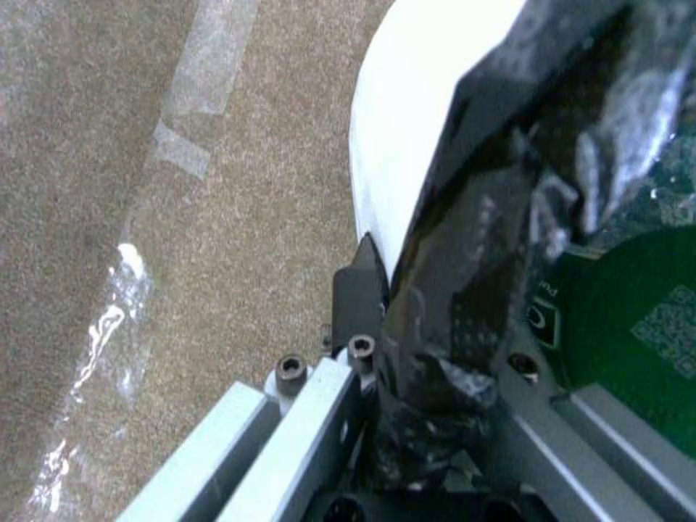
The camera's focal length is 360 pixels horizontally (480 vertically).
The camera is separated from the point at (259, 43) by 13.4 in.
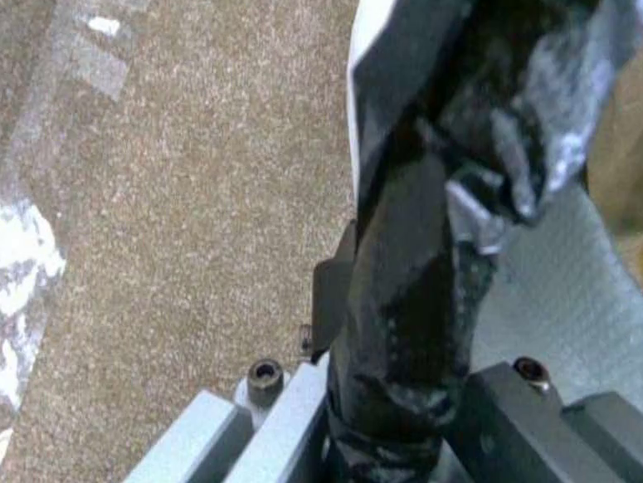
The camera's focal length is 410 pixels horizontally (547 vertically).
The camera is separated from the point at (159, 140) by 10.9 in.
